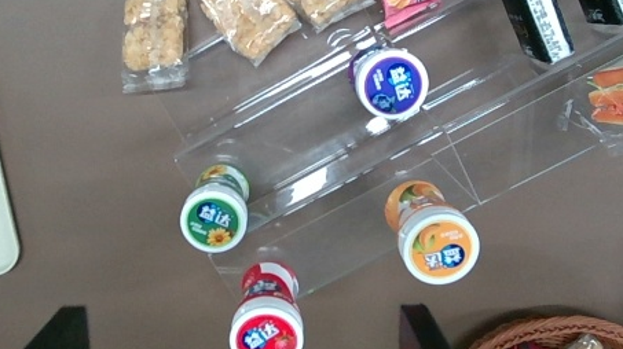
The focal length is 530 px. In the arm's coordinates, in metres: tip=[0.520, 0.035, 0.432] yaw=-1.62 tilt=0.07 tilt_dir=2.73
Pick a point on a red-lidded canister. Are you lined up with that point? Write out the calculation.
Red-lidded canister: at (267, 327)
Where the gripper would land: (285, 99)
Gap right in the image ~ -0.010 m
Gap up in the image ~ -0.136 m
Image right, in the arm's axes = (cos(yaw), sin(yaw)) = (cos(-1.62), sin(-1.62)) = (-0.049, -0.999)
Image up, in the arm's axes = (-sin(yaw), cos(yaw)) = (0.999, -0.049)
Move = gap right * image right + gap up * image up = -0.010 * (-0.049, -0.999) + (-0.136) * (0.999, -0.049) = (-0.135, 0.017) m
Target = tip + move = (0.520, 0.035) + (-0.135, 0.017) = (0.385, 0.052) m
Distance to move = sqrt((-0.135)**2 + 0.017**2) = 0.136 m
Lined up (within 0.02 m)? 0.136 >= 0.02, so no
